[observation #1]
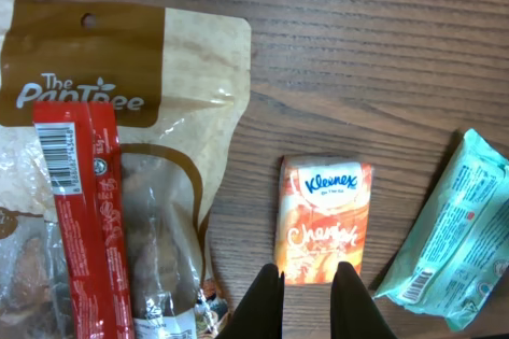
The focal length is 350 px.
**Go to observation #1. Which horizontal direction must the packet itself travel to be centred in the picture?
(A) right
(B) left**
(B) left

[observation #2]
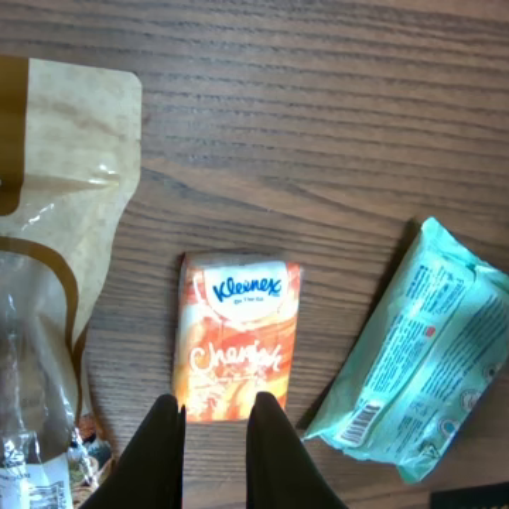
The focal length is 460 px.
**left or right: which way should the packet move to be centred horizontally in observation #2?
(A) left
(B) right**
(A) left

